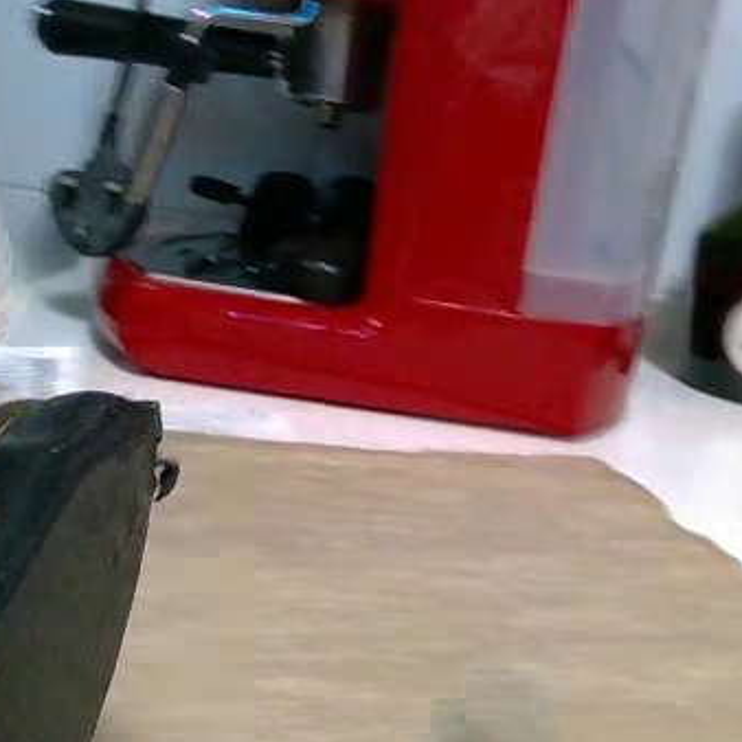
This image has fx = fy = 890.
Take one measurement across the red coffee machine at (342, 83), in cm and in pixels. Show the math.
Actual span ≈ 31.2 cm
Edge pixels: (45, 40), (679, 132)
Span in pixels = √((679 - 45)² + (132 - 40)²) = 641 px
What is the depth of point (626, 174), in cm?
36.8
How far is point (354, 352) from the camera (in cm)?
38.3
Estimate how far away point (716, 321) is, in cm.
49.7
